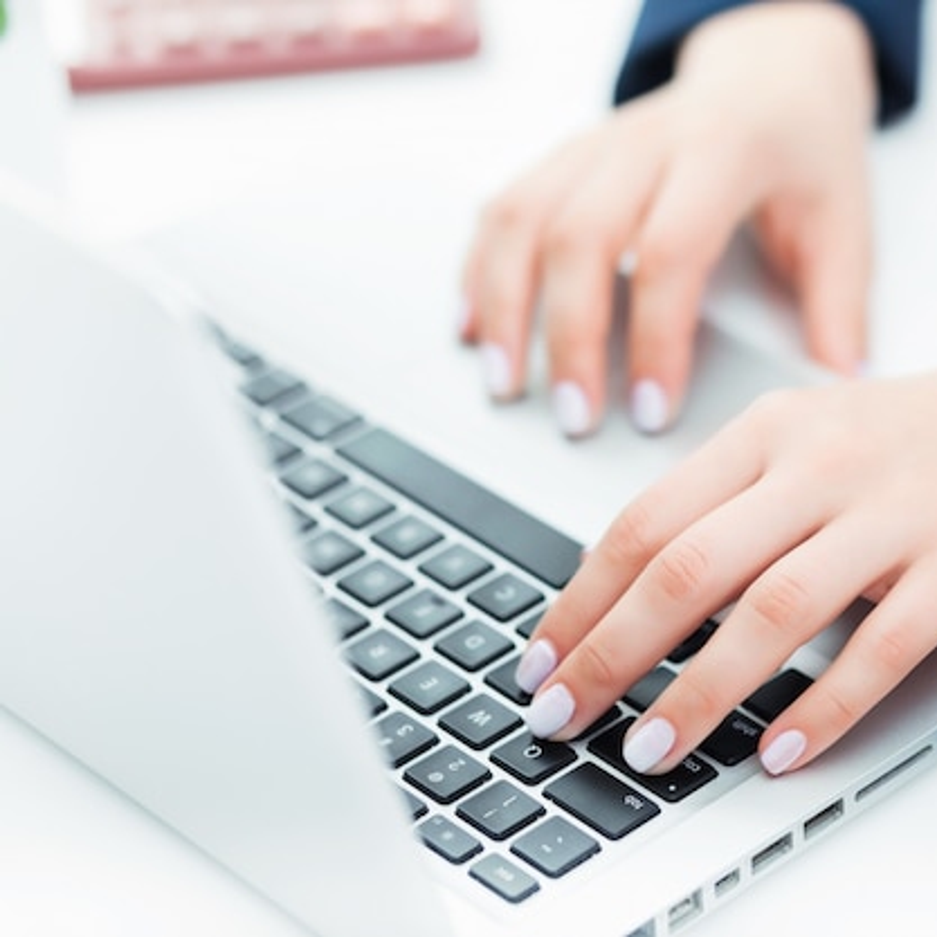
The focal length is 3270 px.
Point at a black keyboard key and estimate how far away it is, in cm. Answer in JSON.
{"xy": [466, 506], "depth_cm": 92.8}
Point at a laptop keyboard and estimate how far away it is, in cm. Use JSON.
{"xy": [464, 648], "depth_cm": 87.4}
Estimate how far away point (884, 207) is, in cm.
110.8
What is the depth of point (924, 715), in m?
0.853
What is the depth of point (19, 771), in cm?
85.5
